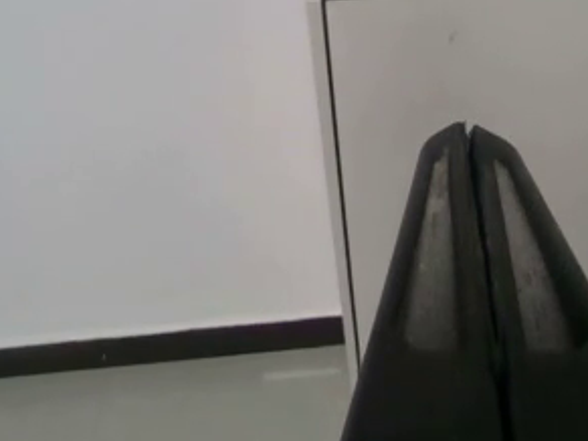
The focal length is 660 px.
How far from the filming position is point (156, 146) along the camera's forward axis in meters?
0.95

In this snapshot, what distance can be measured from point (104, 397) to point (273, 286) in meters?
0.36

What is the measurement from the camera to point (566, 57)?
0.48 metres

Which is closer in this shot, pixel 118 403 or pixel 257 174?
pixel 257 174

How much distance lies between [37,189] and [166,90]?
0.849 feet

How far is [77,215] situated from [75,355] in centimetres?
32.4

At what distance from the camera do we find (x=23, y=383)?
1.29 meters

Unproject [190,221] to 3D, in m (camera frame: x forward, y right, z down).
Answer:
(1.046, -0.149, 0.000)

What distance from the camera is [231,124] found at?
920 millimetres

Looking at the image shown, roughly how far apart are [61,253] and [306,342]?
43.4 cm

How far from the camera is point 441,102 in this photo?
511 mm

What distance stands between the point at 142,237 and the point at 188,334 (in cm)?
23.3

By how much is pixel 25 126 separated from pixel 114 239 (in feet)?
0.73

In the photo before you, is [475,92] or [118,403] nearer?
[475,92]

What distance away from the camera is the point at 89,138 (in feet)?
3.10

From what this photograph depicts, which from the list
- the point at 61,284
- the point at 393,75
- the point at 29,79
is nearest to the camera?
the point at 393,75

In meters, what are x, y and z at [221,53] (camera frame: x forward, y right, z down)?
(0.846, -0.088, -0.208)

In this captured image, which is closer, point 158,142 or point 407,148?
point 407,148

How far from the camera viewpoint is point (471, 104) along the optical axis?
51.4 centimetres

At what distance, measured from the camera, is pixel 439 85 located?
0.50 meters

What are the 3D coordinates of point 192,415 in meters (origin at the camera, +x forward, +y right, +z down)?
(1.199, -0.163, 0.328)

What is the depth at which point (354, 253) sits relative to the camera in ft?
2.04

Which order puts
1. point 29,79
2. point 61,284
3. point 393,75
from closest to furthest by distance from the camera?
point 393,75 < point 29,79 < point 61,284
